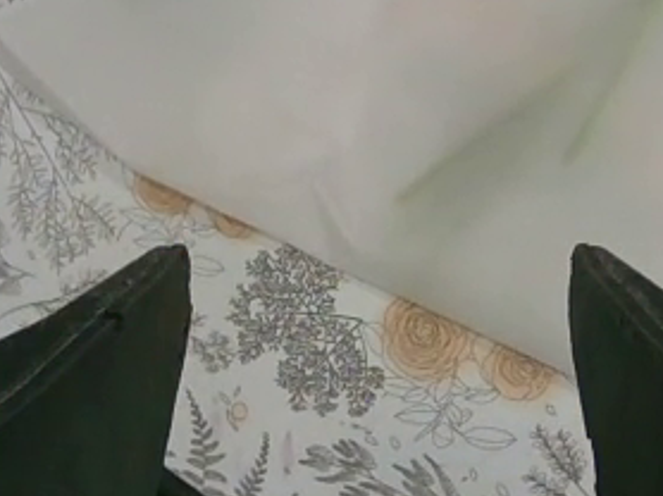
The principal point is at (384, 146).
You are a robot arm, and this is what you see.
How many cm is the rose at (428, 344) from the camera along each axis? The axes are x right, y down, z forward; give signed x, y, z.
(1.8, 8.2, 39.0)
